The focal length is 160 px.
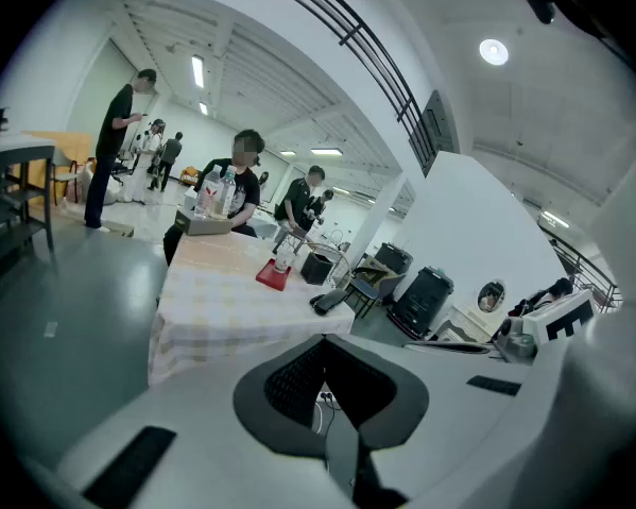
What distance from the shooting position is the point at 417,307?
2.113 metres

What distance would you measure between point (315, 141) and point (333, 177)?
64.12 inches

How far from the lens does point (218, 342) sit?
29.6 centimetres

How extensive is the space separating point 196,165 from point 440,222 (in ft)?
20.706

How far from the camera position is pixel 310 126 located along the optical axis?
9.600 feet

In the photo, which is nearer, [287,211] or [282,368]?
[282,368]

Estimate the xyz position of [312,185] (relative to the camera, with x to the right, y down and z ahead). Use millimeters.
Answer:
(-75, -947, 2098)

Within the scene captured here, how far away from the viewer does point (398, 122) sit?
2.016m

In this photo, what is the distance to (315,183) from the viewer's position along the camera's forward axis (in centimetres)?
208.4

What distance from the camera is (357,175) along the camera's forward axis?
4.457 metres

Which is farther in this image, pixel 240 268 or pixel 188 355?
pixel 240 268

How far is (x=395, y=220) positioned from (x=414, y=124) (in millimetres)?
2620

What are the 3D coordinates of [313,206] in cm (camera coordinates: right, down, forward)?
(-6.4, -70.3, 229.8)

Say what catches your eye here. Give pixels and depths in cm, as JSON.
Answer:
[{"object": "cup", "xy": [284, 264], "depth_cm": 61.5}]

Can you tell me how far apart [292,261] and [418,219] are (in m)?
3.141

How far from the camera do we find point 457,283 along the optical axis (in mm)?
2144

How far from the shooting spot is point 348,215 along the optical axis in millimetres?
5283

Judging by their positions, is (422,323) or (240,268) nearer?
(240,268)
